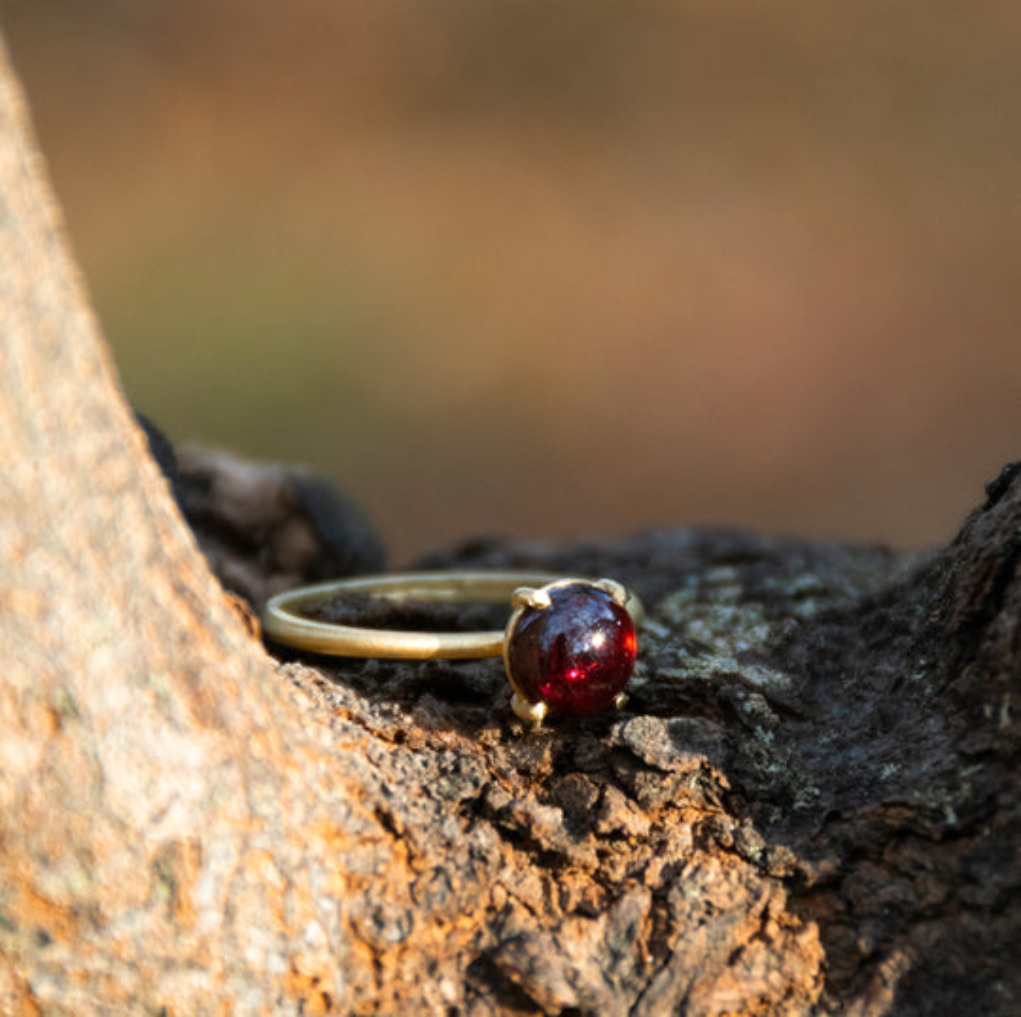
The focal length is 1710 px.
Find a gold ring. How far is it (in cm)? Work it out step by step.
Location: (532, 647)
Endpoints: (267, 605), (634, 647)
Span in the image = sqrt((634 - 267)**2 + (647 - 605)**2) = 369 px
Actual span ~ 2.0 cm
Depth = focal length * actual span / span in the image = 1710 * 2.0 / 369 = 9.3 cm
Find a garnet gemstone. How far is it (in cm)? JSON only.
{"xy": [571, 649], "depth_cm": 8.9}
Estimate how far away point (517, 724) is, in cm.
9.1
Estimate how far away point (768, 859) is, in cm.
8.2
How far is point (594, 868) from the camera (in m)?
0.083
